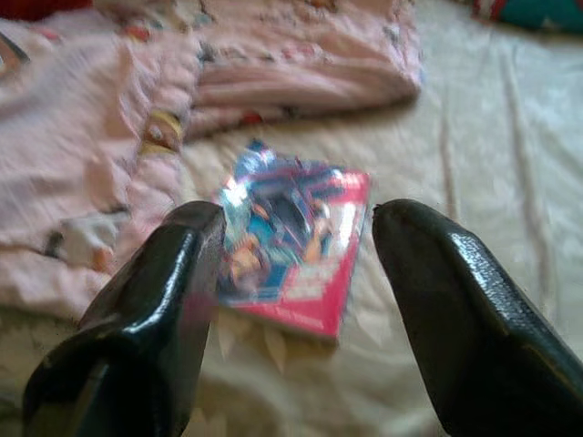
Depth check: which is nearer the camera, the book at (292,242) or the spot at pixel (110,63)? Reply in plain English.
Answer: The book at (292,242), it seems.
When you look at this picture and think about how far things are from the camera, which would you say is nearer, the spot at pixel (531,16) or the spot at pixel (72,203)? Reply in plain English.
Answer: The spot at pixel (72,203) is nearer the lens.
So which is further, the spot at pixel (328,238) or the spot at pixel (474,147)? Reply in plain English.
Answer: It's the spot at pixel (474,147).
